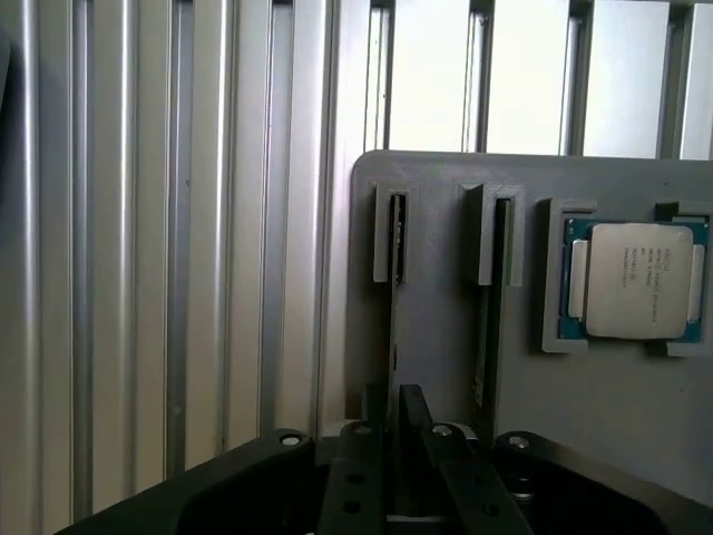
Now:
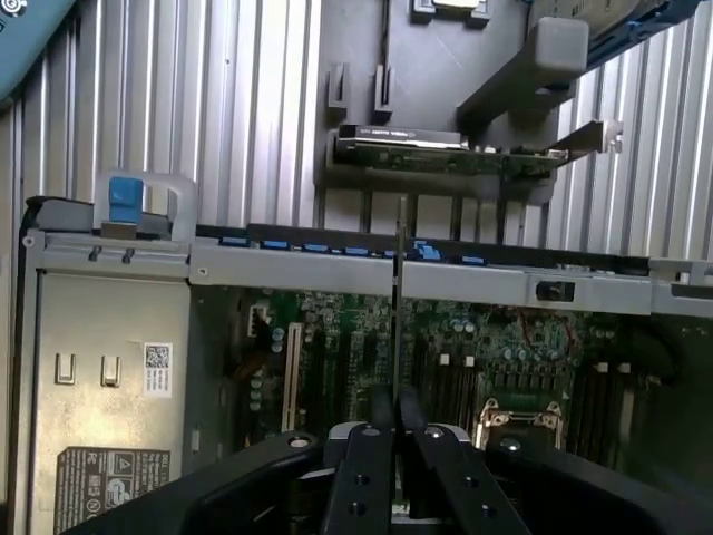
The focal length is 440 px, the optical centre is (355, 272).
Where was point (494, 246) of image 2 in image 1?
out of view
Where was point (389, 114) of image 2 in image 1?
out of view
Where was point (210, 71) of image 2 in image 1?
[138, 456]
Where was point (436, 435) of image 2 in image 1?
on the gripper
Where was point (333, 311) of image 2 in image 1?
out of view
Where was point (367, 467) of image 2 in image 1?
on the gripper
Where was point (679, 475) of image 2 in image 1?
out of view
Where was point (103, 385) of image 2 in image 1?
out of view
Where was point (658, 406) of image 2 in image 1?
out of view
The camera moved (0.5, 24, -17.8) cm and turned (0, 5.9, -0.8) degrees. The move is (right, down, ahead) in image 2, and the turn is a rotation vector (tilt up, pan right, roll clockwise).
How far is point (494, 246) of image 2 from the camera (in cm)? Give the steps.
Match in image 1: out of view, so can't triangulate
Depth by eye ≈ 36.8 cm
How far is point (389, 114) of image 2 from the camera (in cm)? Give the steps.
Match in image 1: out of view, so can't triangulate
Depth by eye ≈ 34.5 cm
